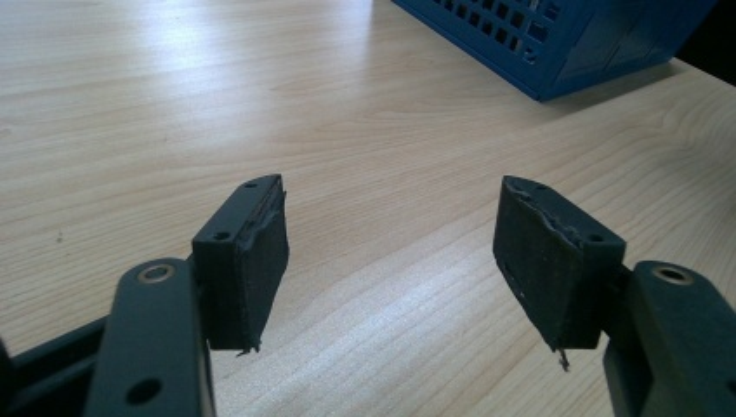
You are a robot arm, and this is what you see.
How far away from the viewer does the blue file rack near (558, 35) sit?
29.1cm
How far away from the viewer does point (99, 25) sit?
29.7cm
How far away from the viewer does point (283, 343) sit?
15.5cm
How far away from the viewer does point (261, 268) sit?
8.4cm
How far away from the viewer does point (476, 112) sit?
29.7cm
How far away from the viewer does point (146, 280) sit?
7.0cm
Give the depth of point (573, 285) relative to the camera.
7.4cm
